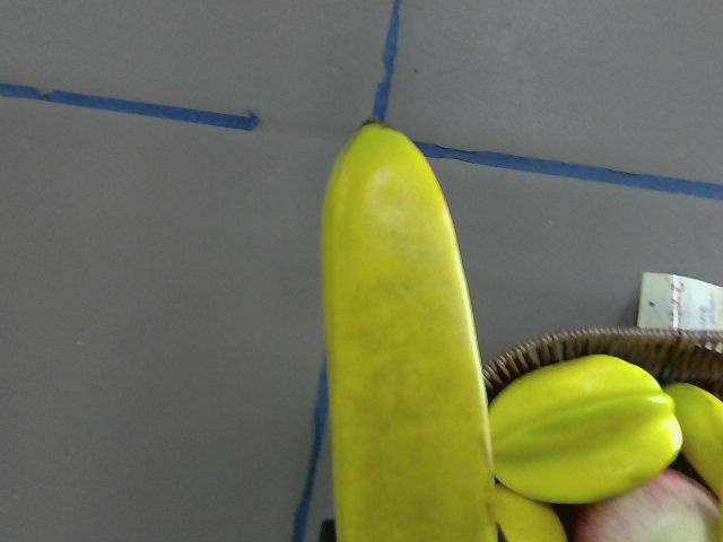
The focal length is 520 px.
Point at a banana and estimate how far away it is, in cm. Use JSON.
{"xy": [410, 434], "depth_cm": 10.8}
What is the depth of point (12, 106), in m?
0.412
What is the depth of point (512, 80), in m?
0.369
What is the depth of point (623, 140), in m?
0.355
